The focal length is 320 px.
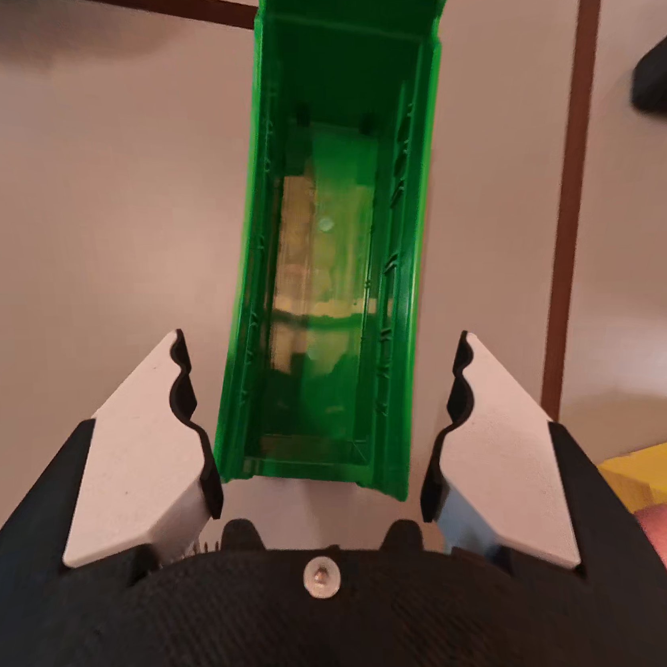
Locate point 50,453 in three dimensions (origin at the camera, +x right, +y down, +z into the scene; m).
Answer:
(-0.225, 0.096, 0.241)

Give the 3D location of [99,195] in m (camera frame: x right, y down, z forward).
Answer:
(-0.191, -0.111, 0.263)

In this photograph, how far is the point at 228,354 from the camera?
0.542ft

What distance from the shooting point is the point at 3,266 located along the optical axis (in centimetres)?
25.0

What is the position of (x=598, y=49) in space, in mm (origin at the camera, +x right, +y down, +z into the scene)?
(241, -258, 322)

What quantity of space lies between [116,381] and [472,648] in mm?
287

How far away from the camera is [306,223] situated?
276 millimetres

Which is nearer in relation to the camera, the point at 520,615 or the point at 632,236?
the point at 520,615

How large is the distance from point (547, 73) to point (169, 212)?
1.165ft

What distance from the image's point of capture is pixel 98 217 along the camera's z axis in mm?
261

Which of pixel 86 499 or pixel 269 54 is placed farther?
pixel 269 54

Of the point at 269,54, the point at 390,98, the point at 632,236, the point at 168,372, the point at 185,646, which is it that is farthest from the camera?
the point at 632,236

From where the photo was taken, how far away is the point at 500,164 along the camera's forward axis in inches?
11.84

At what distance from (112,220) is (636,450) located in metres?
0.496

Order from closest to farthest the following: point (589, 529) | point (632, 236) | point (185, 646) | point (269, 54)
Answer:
point (185, 646) → point (589, 529) → point (269, 54) → point (632, 236)

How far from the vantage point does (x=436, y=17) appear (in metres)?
0.197

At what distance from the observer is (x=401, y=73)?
0.234m

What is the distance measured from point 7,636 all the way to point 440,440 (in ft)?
0.272

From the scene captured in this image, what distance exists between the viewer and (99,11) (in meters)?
0.275

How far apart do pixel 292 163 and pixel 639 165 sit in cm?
31.7

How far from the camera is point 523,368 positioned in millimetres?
288

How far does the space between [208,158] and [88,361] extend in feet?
0.634
